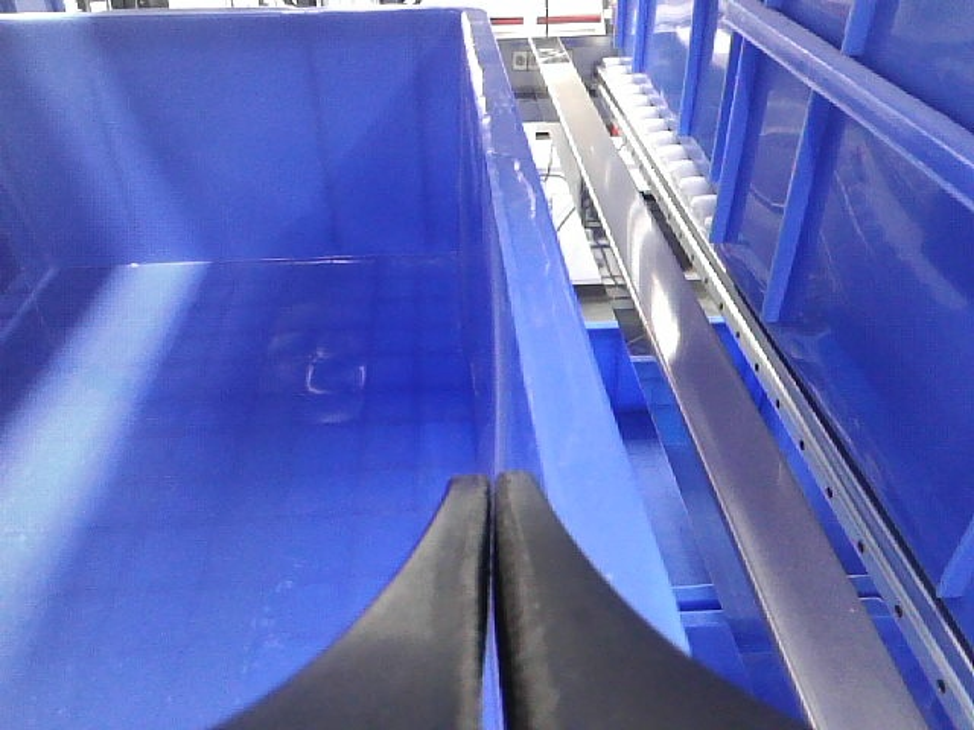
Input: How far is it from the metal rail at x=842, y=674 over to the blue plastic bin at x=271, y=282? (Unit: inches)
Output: ~15.9 inches
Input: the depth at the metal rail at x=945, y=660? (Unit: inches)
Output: 12.1 inches from the camera.
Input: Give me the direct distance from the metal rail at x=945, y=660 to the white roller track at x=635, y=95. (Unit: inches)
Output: Best guess: 26.8 inches.
